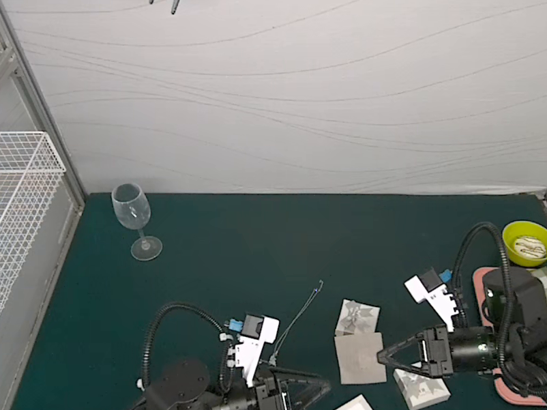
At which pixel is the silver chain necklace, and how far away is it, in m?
(291, 325), 1.012 m
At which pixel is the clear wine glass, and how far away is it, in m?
(130, 202), 0.988 m
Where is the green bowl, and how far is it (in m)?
(526, 243), 1.108 m
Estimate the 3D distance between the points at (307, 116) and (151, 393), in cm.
75.3
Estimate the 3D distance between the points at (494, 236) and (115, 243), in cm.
85.8
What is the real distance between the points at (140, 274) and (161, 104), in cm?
37.1
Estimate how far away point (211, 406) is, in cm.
59.2
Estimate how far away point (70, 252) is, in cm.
114.0
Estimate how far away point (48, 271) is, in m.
1.147
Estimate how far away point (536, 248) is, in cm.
109.3
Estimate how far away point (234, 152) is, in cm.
116.2
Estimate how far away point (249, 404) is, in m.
0.629
